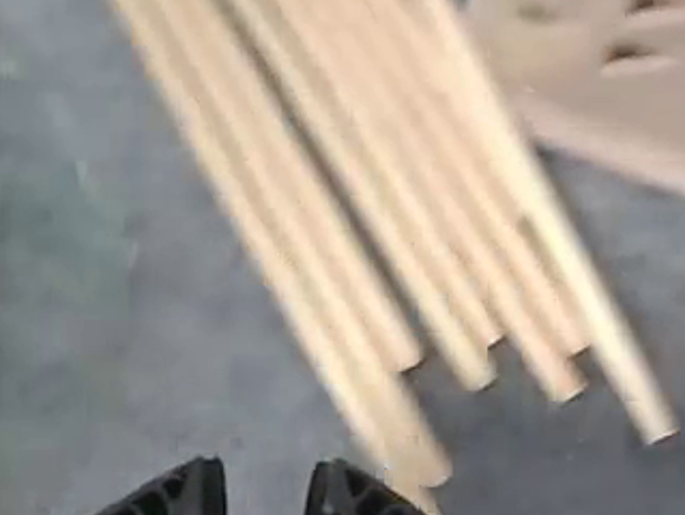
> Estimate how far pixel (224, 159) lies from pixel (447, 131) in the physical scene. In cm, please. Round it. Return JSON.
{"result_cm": 4}
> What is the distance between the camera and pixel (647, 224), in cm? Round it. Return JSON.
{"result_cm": 19}
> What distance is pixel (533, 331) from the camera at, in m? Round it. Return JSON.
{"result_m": 0.18}
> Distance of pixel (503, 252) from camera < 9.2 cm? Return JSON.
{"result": false}
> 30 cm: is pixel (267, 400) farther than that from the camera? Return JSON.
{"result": false}
